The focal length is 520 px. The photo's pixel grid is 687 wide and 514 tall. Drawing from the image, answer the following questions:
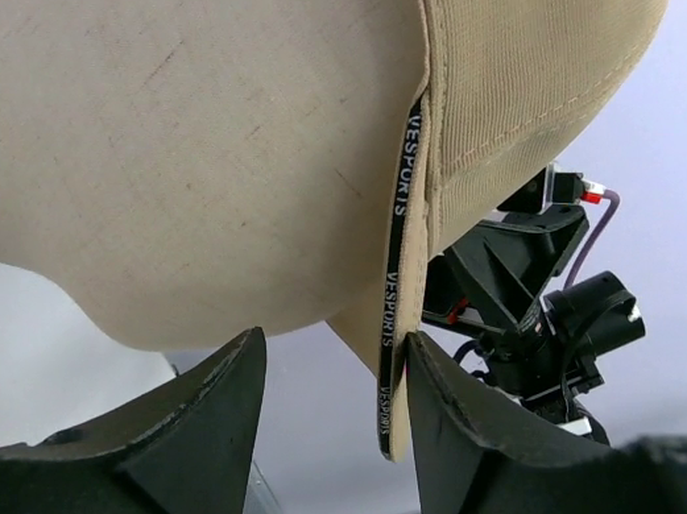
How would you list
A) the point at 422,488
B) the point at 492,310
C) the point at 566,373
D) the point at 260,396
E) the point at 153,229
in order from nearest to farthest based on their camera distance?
1. the point at 422,488
2. the point at 260,396
3. the point at 153,229
4. the point at 492,310
5. the point at 566,373

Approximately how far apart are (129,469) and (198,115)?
10.5cm

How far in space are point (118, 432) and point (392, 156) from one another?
95 millimetres

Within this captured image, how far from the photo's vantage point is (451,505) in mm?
78

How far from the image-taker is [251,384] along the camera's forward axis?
127 mm

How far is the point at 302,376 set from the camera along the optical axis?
2.350 feet

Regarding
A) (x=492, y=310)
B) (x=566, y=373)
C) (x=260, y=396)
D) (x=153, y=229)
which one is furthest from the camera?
(x=566, y=373)

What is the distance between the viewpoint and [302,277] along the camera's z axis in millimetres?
167

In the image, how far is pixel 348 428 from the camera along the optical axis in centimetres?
74.5

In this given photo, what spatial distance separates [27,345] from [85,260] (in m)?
0.331

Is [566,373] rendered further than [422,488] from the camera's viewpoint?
Yes

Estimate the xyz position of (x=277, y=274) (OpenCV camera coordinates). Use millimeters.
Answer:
(-21, 6, 167)

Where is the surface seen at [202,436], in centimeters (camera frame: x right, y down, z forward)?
(-2.4, 3.1, 8.8)

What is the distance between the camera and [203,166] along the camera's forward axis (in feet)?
0.489

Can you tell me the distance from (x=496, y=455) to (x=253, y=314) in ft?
0.426

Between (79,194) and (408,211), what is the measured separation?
10.9 cm

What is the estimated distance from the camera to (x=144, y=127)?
149 mm

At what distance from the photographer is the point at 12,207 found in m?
0.181

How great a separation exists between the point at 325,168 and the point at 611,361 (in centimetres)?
66.6

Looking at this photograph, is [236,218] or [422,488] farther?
[236,218]

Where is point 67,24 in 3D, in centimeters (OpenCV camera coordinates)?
(-7.5, -6.3, 14.4)

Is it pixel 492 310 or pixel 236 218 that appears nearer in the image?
pixel 236 218

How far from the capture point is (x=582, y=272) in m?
0.634
